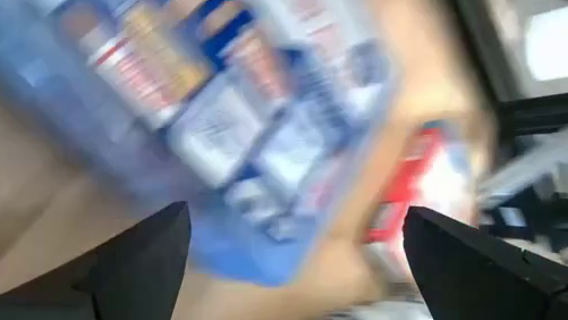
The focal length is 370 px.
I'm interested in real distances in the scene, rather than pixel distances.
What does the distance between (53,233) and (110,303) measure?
0.262 feet

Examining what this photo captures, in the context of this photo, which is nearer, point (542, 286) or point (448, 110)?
point (542, 286)

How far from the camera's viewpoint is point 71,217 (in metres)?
0.126

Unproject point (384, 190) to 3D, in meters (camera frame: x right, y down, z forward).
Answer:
(0.073, 0.022, 0.273)

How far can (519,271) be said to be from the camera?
0.068 m

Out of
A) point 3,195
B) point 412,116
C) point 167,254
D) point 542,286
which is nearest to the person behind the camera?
point 542,286

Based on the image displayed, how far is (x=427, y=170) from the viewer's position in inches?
11.22

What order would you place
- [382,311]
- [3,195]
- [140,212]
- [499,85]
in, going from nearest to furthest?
[3,195]
[140,212]
[382,311]
[499,85]

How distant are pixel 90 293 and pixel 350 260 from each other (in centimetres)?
20.3

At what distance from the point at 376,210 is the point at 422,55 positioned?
0.158 metres

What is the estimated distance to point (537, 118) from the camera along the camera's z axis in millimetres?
422

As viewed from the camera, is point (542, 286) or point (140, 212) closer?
point (542, 286)

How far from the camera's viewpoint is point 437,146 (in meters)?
0.299

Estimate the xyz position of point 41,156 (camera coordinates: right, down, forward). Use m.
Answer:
(-0.083, -0.001, 0.120)

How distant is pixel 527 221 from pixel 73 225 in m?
0.626

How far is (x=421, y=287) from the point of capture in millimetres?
99

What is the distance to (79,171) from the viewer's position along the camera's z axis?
129 millimetres

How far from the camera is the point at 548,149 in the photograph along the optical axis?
0.401 meters

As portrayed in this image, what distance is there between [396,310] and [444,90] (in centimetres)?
23.6

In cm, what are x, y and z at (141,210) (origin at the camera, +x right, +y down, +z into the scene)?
(-5.7, 2.0, 14.4)

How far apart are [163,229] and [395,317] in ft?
0.547

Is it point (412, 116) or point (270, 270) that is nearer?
point (270, 270)

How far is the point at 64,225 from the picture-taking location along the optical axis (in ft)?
0.408
